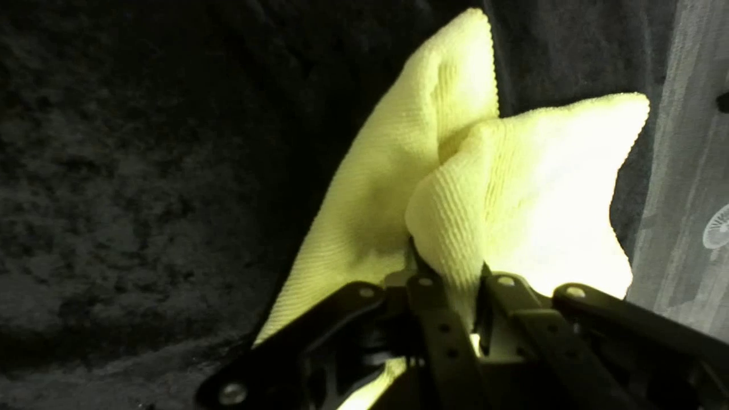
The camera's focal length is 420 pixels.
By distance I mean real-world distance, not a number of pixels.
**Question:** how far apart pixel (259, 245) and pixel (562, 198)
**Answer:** I get 13 centimetres.

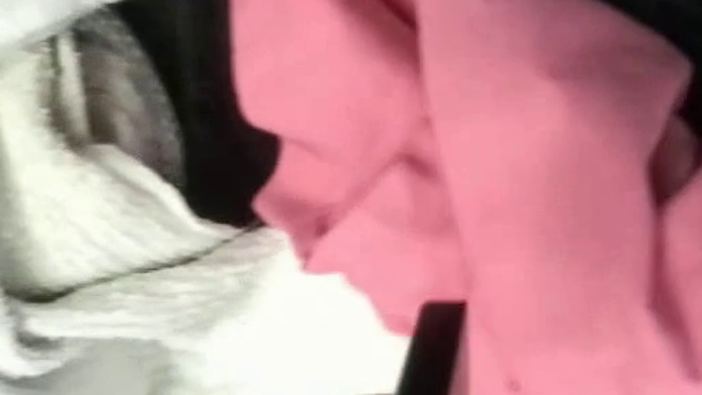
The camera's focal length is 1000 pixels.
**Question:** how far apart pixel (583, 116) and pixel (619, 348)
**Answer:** I get 6 centimetres.

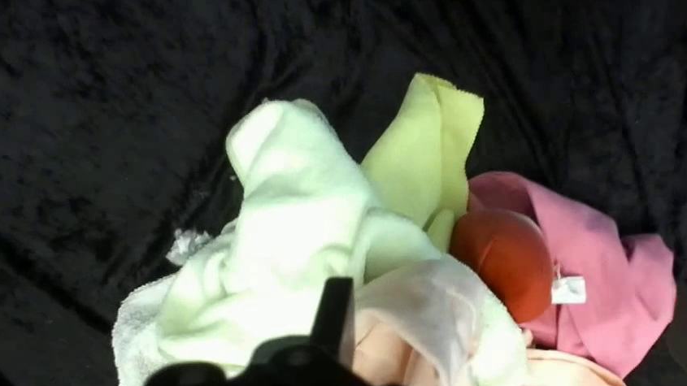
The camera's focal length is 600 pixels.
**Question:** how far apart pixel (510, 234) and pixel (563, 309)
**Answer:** I get 9 centimetres.

